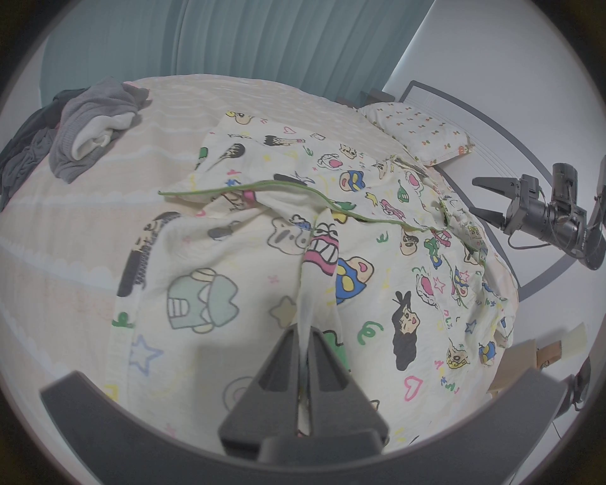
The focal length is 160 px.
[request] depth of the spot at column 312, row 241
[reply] 122 millimetres.
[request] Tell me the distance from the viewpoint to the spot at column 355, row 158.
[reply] 284 millimetres.
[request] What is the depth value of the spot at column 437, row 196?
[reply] 296 millimetres.
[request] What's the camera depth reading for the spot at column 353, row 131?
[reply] 447 millimetres.
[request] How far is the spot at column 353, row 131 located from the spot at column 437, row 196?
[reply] 325 millimetres.
